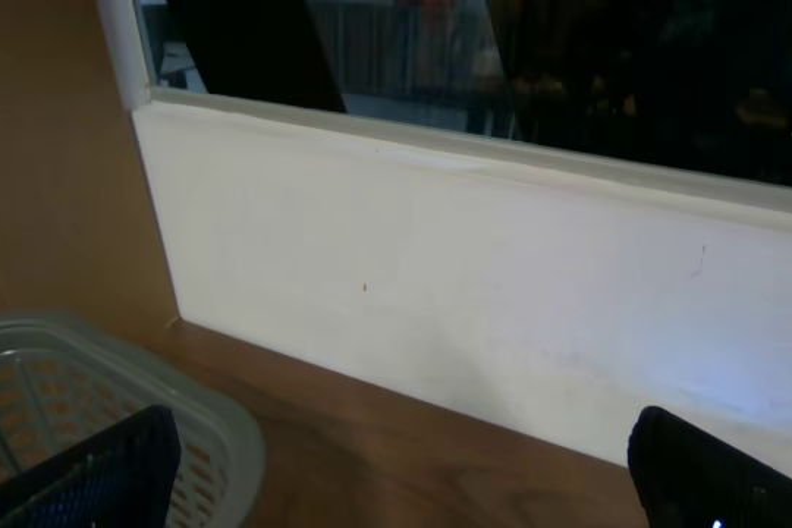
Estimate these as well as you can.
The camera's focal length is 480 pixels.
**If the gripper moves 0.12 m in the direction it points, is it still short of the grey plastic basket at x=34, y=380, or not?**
Yes

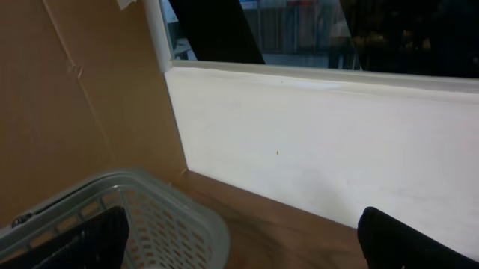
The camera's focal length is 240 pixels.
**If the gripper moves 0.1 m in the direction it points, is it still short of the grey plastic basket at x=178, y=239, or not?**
Yes

